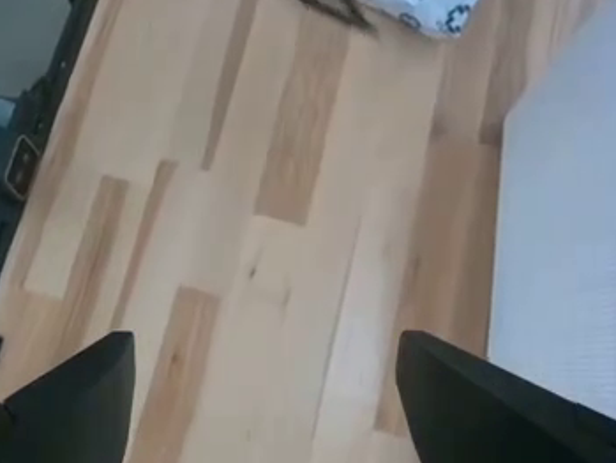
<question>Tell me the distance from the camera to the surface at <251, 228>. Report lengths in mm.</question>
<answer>The range from the camera to the surface at <251, 228> is 481 mm.</answer>
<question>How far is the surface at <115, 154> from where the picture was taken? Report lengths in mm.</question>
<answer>The distance from the camera to the surface at <115, 154> is 476 mm.</answer>
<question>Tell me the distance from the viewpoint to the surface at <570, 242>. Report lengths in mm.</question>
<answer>The estimated depth of the surface at <570, 242> from the camera is 394 mm.</answer>
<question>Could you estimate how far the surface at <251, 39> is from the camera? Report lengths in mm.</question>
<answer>The depth of the surface at <251, 39> is 528 mm.</answer>
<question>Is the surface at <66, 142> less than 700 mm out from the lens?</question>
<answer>Yep</answer>
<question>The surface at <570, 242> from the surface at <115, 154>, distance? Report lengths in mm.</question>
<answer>Measured point to point, the surface at <570, 242> and the surface at <115, 154> are 347 mm apart.</answer>
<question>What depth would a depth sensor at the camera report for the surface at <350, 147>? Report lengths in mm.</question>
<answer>By my estimate, the surface at <350, 147> is 517 mm from the camera.</answer>
